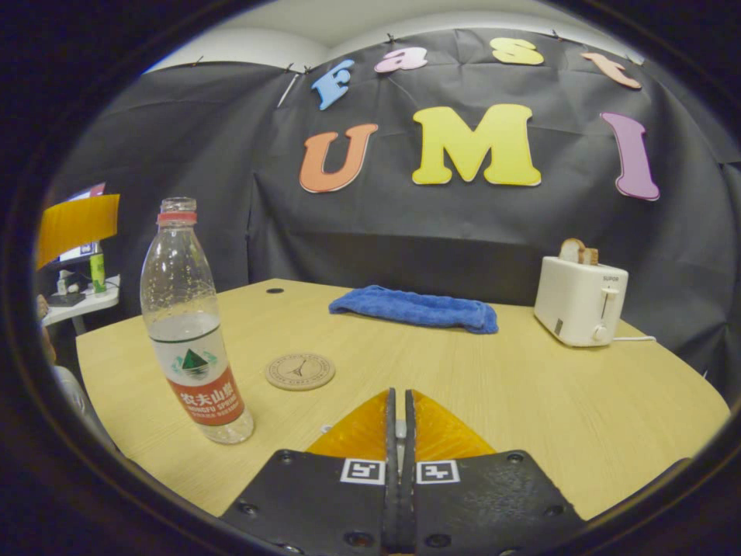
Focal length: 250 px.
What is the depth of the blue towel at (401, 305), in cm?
55.2
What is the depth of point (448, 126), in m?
0.584
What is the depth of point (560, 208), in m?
0.493
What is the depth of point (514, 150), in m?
0.515
